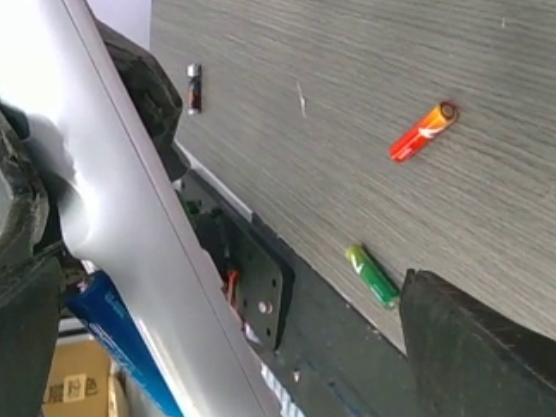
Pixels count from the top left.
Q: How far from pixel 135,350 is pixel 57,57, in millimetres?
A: 61 mm
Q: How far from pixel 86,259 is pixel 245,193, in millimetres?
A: 380 mm
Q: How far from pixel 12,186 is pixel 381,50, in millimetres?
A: 262 mm
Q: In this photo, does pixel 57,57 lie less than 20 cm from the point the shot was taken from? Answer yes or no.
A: Yes
